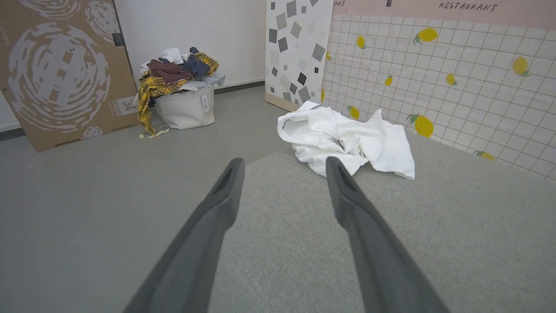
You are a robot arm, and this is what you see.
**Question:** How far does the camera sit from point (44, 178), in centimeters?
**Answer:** 93.4

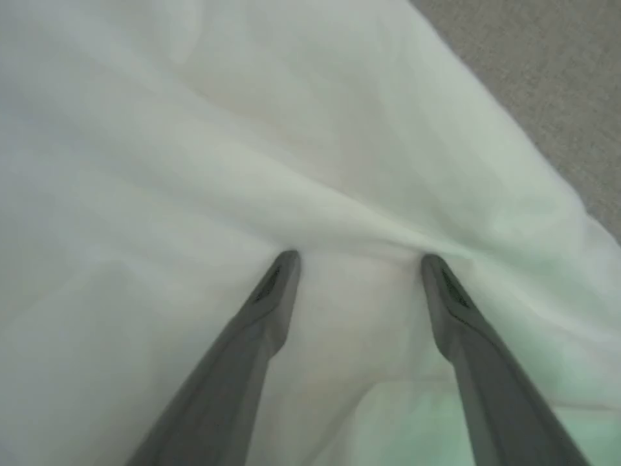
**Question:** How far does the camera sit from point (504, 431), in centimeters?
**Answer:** 5.5

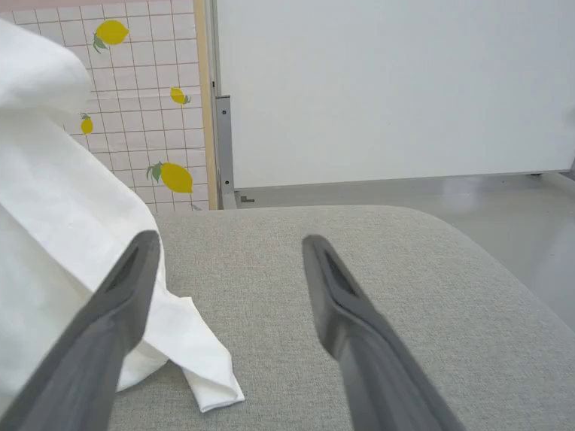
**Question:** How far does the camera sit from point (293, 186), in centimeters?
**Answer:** 123.8

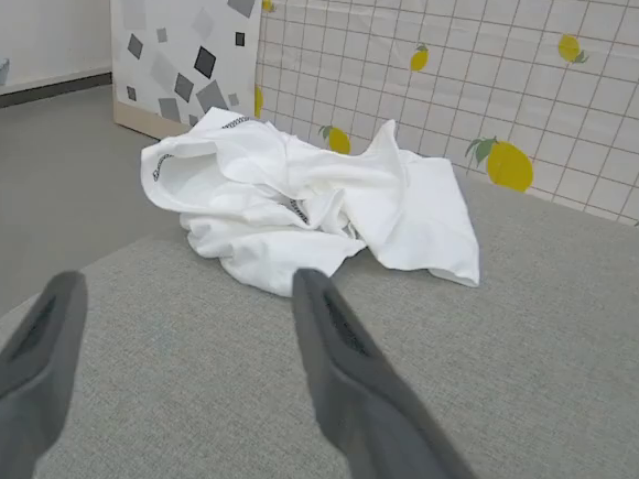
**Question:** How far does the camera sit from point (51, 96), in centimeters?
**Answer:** 185.1

